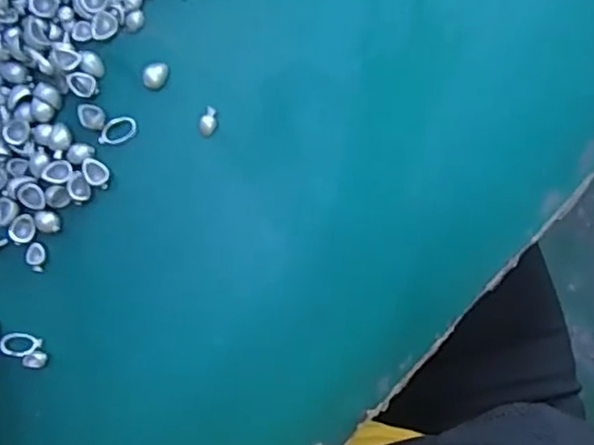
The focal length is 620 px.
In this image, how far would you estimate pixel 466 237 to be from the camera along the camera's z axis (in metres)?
0.268

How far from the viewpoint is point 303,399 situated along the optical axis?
26.9cm

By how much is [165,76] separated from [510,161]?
15.3 cm

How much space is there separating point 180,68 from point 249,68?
0.101 ft

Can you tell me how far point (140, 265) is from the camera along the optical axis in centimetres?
27.5

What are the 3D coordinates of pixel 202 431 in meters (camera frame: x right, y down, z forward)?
(-0.042, 0.092, 0.275)

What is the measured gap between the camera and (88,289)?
0.276 metres

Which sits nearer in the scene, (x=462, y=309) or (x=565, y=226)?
(x=462, y=309)

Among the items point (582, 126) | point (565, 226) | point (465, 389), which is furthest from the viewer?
point (565, 226)

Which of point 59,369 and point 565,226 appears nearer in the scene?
point 59,369

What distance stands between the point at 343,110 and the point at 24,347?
0.176m

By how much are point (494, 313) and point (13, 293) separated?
281 mm

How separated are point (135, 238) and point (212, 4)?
0.107m

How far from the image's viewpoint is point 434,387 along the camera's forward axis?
38.7 centimetres

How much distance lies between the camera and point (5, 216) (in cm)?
27.3

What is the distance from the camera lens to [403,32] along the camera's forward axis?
26.7 cm

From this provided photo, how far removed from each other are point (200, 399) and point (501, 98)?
18.5 centimetres

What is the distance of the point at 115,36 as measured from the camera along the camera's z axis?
272mm

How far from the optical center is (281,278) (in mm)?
271

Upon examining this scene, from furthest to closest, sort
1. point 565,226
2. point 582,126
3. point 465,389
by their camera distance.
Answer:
point 565,226 > point 465,389 > point 582,126

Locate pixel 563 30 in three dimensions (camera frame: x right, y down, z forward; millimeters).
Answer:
(114, -82, 263)

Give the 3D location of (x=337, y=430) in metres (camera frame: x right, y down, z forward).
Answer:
(0.018, 0.091, 0.271)
